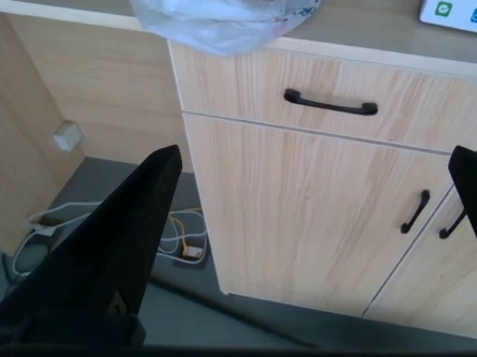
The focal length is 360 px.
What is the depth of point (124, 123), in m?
1.249
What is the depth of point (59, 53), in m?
1.060
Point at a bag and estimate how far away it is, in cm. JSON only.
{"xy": [226, 17], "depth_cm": 36.4}
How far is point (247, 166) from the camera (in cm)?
61.2
